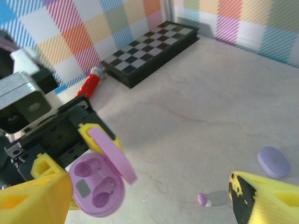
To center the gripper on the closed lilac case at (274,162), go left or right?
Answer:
Right
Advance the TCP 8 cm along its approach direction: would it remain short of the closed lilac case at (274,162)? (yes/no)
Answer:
Yes
